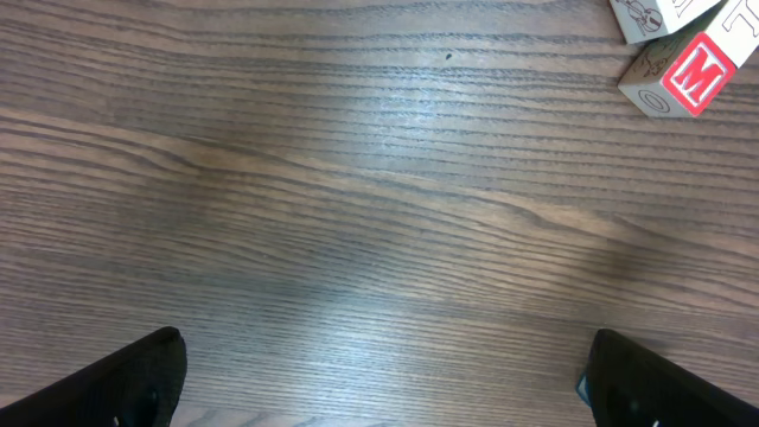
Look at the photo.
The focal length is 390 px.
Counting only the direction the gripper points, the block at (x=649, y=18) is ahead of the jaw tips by 14.1 centimetres.
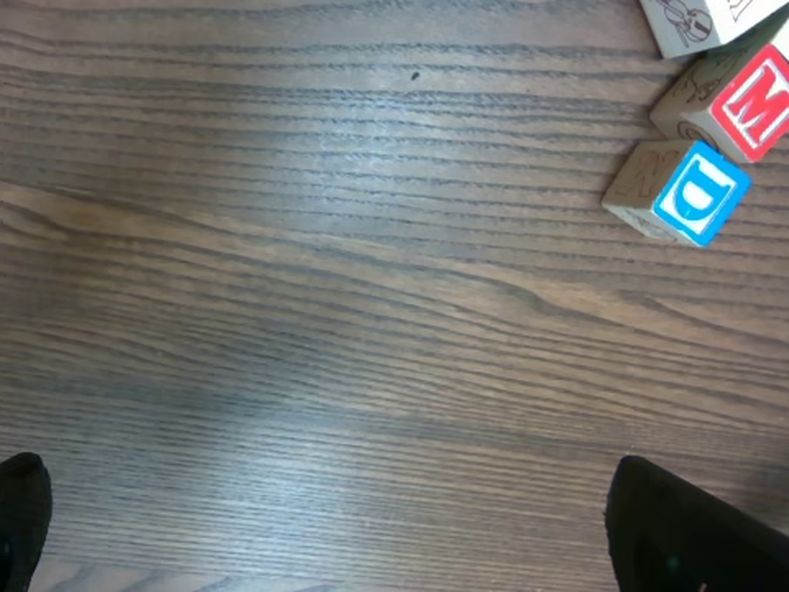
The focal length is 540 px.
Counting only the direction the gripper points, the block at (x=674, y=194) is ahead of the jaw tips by 11.9 centimetres.
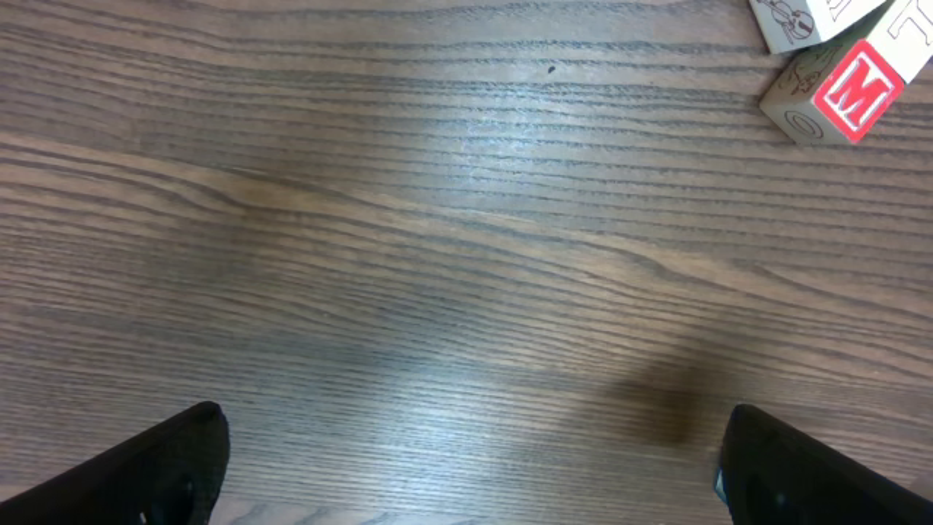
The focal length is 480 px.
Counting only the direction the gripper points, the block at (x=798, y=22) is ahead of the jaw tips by 14.1 centimetres.
